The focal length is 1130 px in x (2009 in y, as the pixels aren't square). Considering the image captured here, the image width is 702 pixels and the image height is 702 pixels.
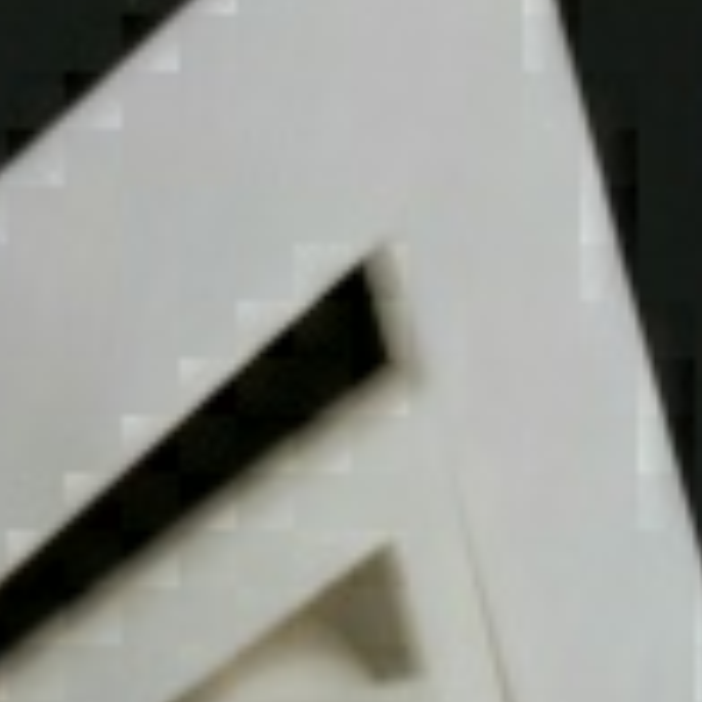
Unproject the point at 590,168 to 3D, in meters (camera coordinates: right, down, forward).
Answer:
(0.023, -0.010, 0.114)

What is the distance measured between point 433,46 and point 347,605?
3.7 centimetres

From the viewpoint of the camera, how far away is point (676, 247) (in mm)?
142

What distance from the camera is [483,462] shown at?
0.11 meters

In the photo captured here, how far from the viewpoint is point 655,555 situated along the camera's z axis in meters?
0.12

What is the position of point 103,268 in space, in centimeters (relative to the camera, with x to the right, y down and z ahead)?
(-2.4, -0.5, 10.9)

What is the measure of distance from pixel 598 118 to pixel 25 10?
6.9 centimetres

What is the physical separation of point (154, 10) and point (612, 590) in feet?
0.21

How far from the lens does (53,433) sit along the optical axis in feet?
0.36

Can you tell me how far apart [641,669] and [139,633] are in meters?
0.05

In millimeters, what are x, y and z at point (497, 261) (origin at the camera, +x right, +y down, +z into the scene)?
(14, -5, 113)

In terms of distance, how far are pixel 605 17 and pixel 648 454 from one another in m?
0.04

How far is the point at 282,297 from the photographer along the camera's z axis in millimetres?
110

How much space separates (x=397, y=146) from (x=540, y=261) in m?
0.01

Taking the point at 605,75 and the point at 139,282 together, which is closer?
the point at 139,282

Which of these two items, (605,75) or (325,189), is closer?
(325,189)

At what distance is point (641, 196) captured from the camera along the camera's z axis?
0.14 m

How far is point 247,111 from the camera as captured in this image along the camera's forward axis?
110 millimetres

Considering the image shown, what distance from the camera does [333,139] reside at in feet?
0.36

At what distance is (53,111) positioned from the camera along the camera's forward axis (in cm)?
13.3
